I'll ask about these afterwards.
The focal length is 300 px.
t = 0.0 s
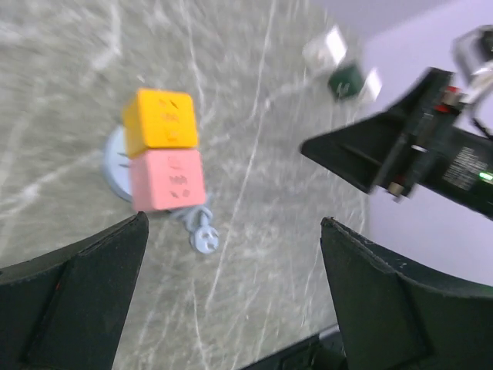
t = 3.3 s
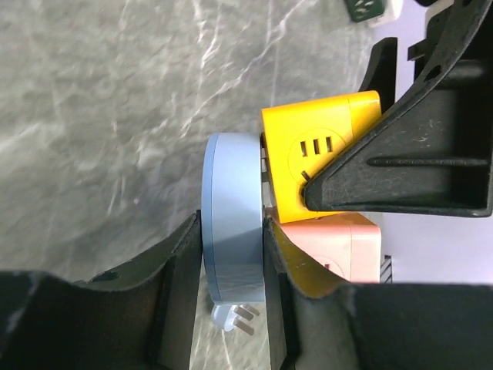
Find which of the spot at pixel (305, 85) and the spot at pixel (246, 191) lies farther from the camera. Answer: the spot at pixel (305, 85)
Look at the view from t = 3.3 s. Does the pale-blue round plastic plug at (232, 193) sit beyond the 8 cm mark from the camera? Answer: yes
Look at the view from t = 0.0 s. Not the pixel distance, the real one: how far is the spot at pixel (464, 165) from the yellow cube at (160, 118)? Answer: about 27 cm
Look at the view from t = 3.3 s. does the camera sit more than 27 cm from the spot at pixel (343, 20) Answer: yes
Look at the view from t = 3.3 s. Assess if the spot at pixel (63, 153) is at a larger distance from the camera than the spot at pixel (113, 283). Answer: yes
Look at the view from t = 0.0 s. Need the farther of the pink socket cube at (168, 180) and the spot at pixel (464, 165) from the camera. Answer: the pink socket cube at (168, 180)
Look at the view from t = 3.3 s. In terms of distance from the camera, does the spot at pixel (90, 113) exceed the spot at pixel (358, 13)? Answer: no
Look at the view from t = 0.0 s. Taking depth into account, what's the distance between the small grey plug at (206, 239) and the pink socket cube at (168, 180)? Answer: about 16 cm
